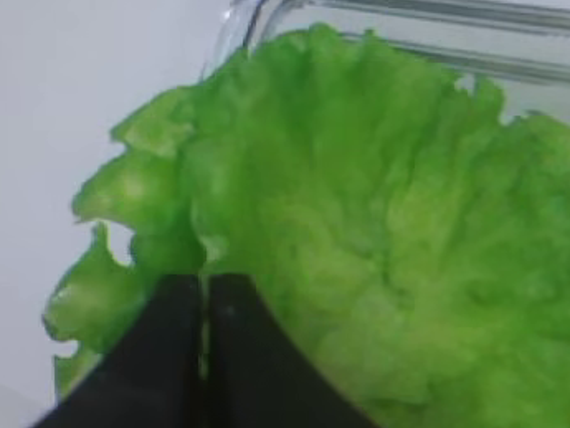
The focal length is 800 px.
- the surface at [270, 232] distance to camera: 6.0 inches.
- farther object (the surface at [22, 253] | the surface at [552, 308]): The surface at [22, 253].
- spatial distance the surface at [319, 177] to the surface at [306, 200]: 0.2 inches.
- the surface at [306, 200] observed depth: 6.3 inches.
- range to the surface at [389, 425]: 6.4 inches.
